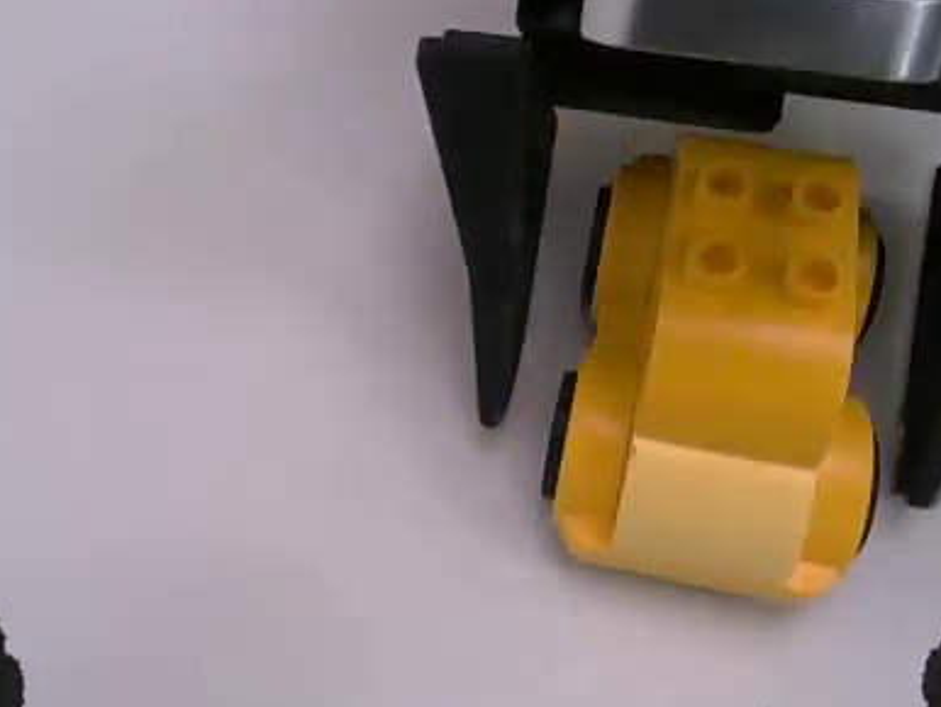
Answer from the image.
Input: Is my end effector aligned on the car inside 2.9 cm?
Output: No.
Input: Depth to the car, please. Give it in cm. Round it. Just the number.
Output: 16
